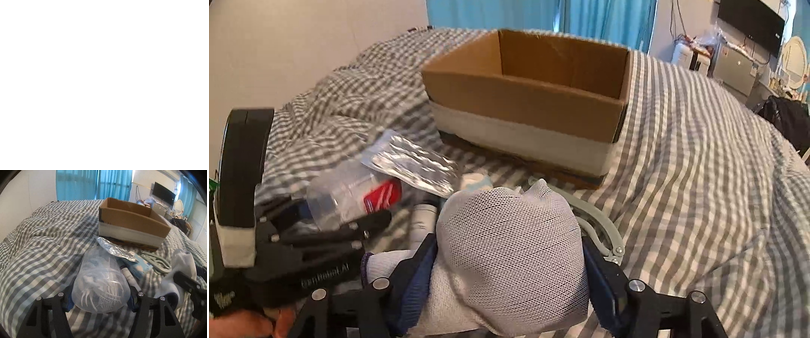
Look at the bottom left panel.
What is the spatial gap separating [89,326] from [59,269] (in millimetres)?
124

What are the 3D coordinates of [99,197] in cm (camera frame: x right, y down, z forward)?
(-3.2, -167.5, 171.5)

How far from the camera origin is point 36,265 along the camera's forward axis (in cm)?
11.7

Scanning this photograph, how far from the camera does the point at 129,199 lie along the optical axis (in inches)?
61.43

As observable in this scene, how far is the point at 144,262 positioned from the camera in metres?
0.163

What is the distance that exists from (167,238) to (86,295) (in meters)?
0.382

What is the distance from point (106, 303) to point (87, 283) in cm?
2.9

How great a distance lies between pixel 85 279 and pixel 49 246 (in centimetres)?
17.1

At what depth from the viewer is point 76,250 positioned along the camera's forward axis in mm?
199

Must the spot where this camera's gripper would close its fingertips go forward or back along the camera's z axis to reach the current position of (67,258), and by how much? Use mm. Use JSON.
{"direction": "forward", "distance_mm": 44}

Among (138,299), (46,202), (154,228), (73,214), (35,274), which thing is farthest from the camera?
(46,202)

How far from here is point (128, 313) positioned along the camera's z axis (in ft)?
0.369

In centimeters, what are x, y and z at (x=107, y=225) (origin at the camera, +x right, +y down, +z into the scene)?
(1.8, -8.4, 18.8)

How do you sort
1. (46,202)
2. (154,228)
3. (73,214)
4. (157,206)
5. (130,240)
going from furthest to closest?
(157,206) > (46,202) > (73,214) > (130,240) > (154,228)

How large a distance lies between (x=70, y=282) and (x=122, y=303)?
10.5 cm

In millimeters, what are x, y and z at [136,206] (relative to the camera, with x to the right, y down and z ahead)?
(158, -227, 268)

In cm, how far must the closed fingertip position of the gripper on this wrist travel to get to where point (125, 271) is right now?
5.7

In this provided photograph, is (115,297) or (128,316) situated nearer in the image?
(115,297)

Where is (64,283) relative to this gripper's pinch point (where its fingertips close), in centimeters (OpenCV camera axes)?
(-6.8, 1.2, 0.6)

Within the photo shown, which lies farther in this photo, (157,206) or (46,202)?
(157,206)

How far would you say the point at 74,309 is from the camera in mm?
103

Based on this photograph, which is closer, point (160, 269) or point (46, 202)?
point (160, 269)

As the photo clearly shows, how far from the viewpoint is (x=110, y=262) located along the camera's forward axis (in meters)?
0.101

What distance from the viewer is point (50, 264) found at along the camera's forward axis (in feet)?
0.476

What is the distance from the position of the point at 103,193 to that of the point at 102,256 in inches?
91.01

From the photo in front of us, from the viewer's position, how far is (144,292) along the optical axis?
0.466 ft

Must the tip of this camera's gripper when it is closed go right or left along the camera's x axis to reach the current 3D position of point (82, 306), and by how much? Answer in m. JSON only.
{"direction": "left", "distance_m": 0.020}
